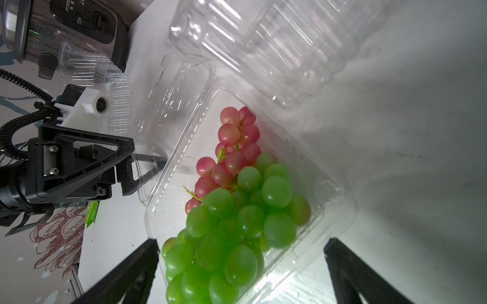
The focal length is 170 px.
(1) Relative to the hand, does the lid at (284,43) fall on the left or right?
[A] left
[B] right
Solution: [B] right
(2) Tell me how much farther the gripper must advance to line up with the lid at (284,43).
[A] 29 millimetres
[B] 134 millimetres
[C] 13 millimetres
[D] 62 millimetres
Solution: [B] 134 millimetres
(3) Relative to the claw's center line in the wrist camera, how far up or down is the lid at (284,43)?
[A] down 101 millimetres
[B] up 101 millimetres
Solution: [B] up 101 millimetres
